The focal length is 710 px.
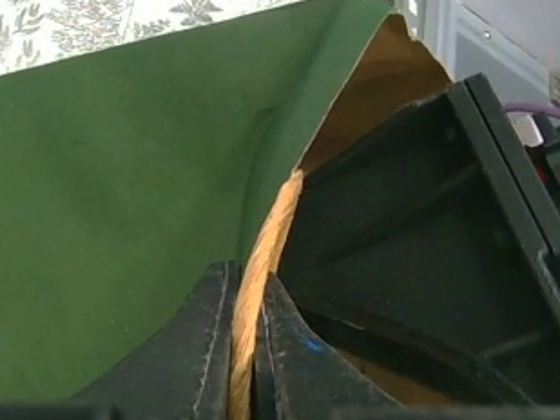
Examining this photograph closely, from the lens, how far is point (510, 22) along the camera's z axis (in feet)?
2.464

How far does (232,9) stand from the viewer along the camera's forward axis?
533mm

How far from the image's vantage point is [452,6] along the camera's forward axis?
0.716m

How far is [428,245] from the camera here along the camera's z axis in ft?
0.555

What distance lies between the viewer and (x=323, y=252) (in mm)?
183

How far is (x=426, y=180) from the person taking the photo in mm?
176

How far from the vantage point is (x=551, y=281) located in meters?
0.147

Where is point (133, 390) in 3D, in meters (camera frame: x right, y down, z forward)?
(-0.017, 0.021, 0.081)

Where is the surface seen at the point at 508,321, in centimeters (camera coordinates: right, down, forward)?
(4.8, 2.3, 15.1)

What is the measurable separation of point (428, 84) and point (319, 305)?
69 millimetres

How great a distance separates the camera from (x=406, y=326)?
0.159 meters

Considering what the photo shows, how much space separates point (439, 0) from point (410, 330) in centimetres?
60.9

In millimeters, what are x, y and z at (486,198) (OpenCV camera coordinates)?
(47, -3, 163)

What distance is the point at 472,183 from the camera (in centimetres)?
16.7
